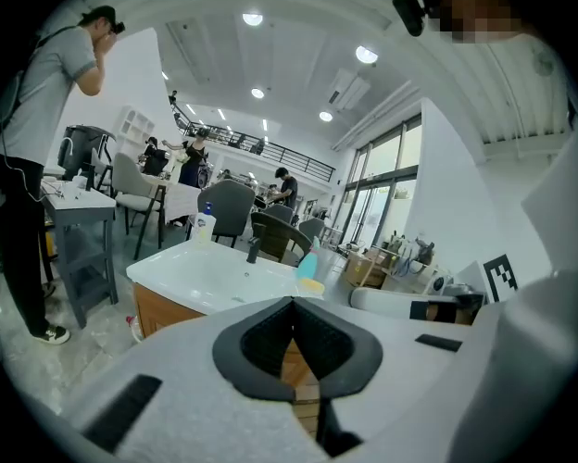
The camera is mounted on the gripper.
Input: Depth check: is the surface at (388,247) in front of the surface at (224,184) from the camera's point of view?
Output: No.
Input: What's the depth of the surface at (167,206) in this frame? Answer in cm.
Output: Judging by eye, the surface at (167,206) is 112.7 centimeters from the camera.
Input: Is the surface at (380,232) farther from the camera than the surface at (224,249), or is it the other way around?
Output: Of the surface at (380,232) and the surface at (224,249), the one sitting further away is the surface at (380,232).
